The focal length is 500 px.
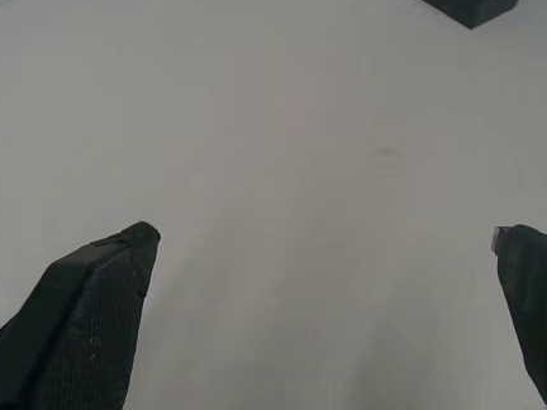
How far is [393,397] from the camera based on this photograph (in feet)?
0.480

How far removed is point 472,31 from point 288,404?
233 millimetres

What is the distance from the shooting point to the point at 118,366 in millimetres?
82

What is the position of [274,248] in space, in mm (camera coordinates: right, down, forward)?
(0, 16, 178)

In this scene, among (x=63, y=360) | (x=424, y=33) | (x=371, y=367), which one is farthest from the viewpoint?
(x=424, y=33)

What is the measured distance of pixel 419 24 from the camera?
0.279m

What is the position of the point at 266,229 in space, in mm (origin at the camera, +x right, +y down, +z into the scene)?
(-2, 9, 183)

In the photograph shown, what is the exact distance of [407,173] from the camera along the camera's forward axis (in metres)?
0.203

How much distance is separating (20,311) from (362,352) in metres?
0.112

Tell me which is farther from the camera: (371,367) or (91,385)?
(371,367)

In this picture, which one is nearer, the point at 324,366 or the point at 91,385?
the point at 91,385

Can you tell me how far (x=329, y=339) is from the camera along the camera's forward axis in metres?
0.158

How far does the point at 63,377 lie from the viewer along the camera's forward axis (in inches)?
2.52

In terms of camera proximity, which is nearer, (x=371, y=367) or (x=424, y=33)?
(x=371, y=367)

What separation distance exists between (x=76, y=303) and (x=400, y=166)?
0.161 metres

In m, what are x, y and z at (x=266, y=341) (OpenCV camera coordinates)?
(-0.002, 0.043, 0.157)

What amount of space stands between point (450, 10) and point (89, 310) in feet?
0.918

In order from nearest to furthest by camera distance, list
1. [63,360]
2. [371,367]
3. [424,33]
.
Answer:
1. [63,360]
2. [371,367]
3. [424,33]

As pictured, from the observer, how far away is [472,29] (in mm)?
279

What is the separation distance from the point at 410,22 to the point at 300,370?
21.2 centimetres

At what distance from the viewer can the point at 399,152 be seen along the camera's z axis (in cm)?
21.1

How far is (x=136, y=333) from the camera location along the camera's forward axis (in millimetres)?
91
